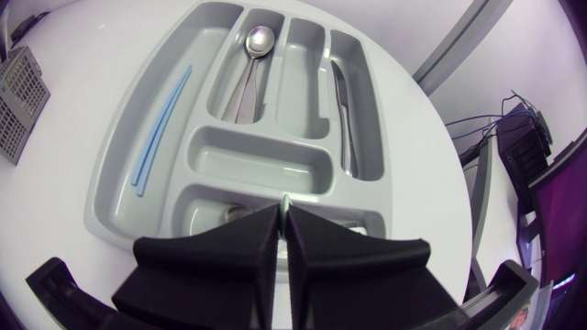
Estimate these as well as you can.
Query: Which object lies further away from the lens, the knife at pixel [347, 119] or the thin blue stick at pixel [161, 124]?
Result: The knife.
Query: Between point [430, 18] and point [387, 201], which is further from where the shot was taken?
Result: Point [430, 18].
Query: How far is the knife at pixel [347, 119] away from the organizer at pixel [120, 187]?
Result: Roughly 28 centimeters.
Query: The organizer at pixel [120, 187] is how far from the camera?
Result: Roughly 16 centimeters.
